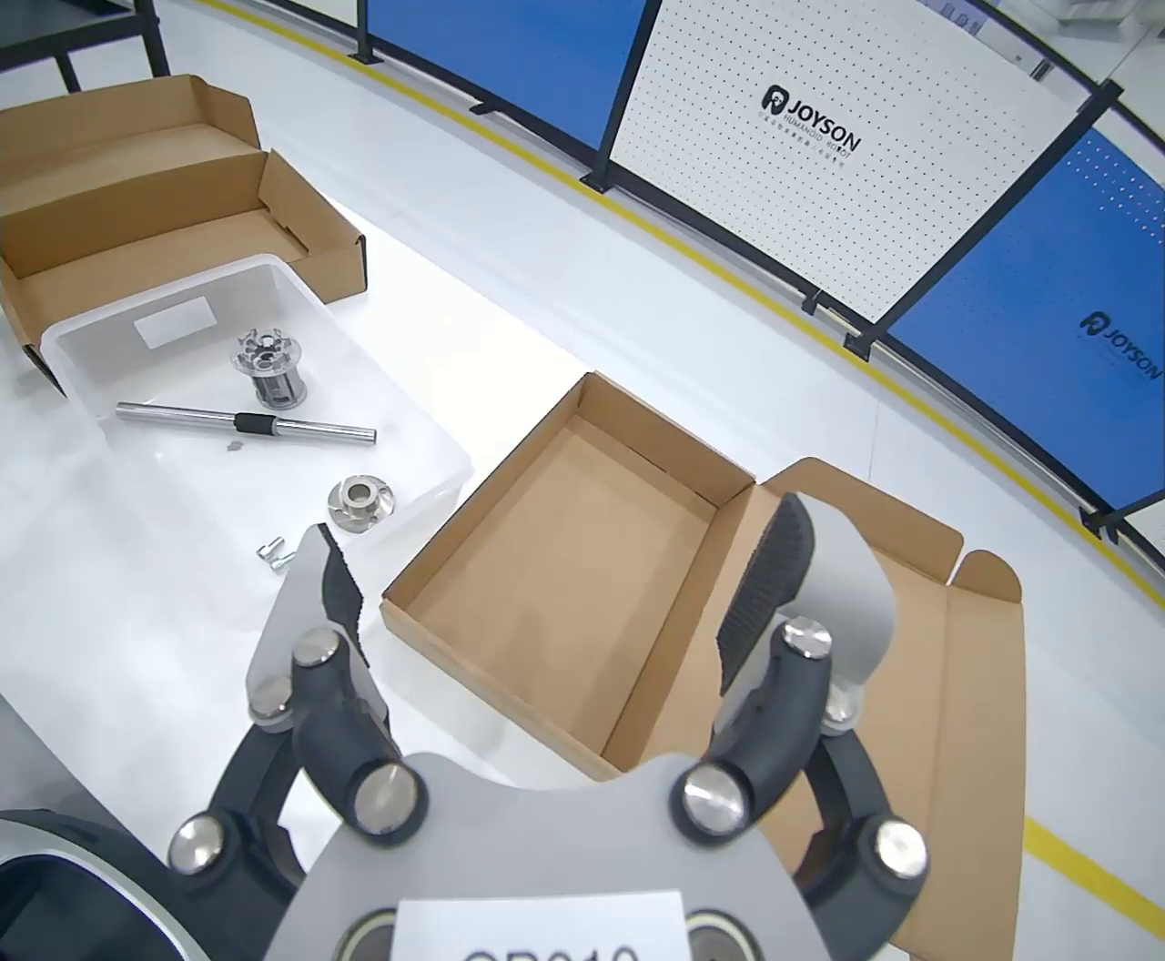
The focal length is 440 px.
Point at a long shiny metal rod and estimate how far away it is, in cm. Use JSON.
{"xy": [265, 425], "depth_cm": 38.5}
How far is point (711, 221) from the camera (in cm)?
171.0
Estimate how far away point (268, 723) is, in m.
0.07
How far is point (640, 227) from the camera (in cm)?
171.5
